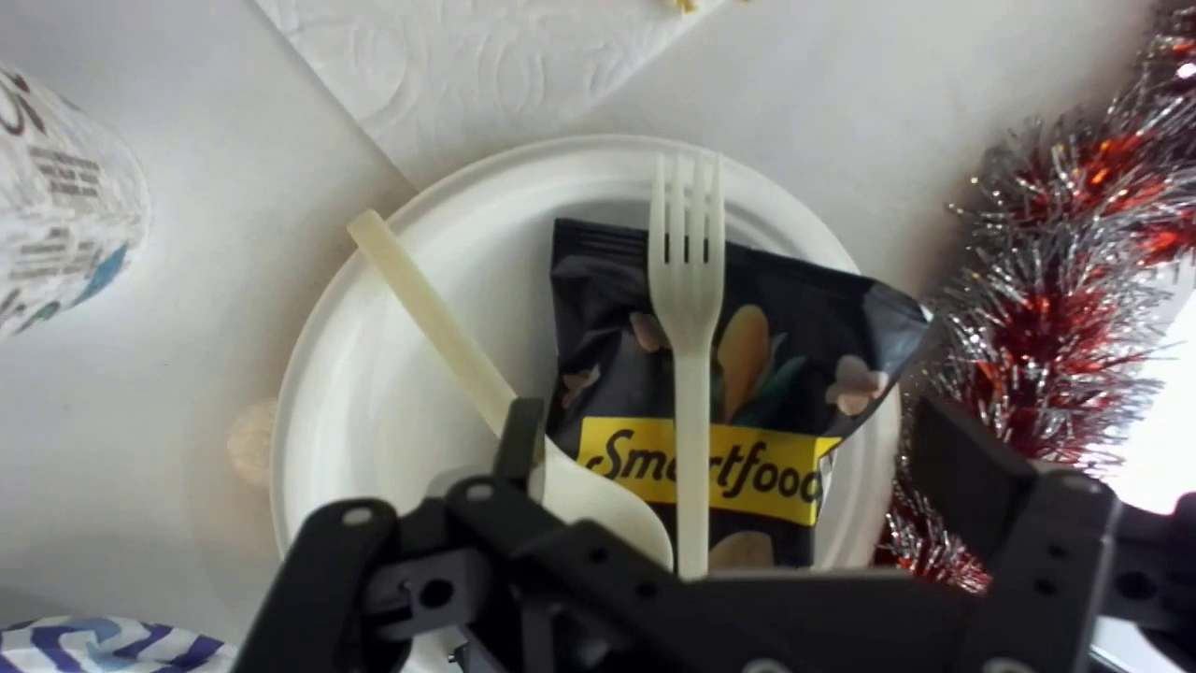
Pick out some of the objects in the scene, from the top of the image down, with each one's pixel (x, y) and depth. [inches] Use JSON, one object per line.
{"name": "white paper napkin", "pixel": [442, 87], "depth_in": 8.6}
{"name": "white plastic fork", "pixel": [686, 250], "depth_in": 8.3}
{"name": "red silver tinsel garland", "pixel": [1044, 323], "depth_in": 9.9}
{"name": "black snack bag", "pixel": [804, 352], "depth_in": 8.3}
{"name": "white plate", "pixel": [366, 407], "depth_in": 8.8}

